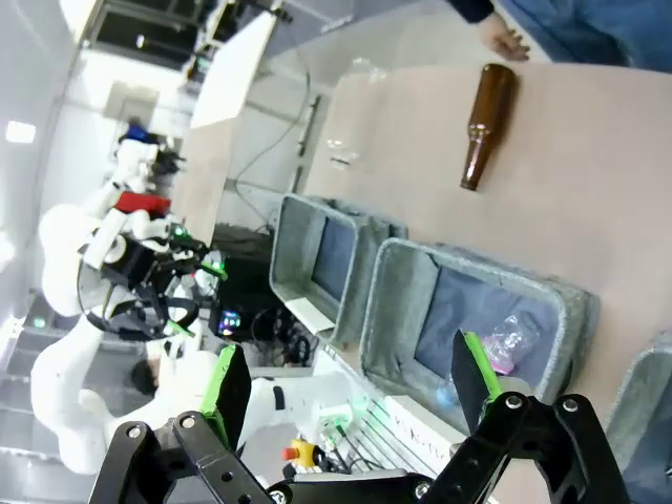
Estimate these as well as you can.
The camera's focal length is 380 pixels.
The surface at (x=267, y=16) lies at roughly 157.6 cm from the camera.
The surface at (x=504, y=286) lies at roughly 46.7 cm from the camera.
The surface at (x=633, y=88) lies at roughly 33.9 cm from the camera.
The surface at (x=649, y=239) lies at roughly 32.4 cm from the camera.
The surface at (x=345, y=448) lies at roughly 88.8 cm from the camera.
